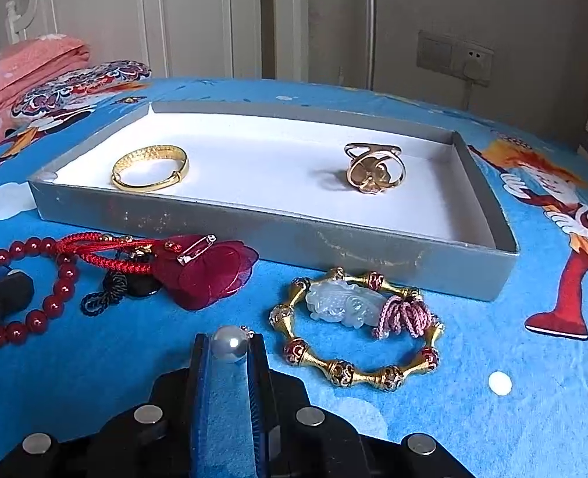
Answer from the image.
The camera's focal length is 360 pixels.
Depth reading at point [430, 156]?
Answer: 29.7 cm.
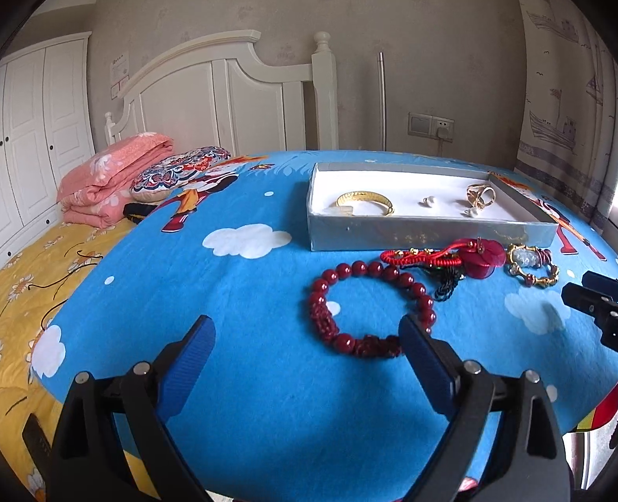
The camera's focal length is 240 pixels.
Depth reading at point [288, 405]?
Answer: 10.0 cm.
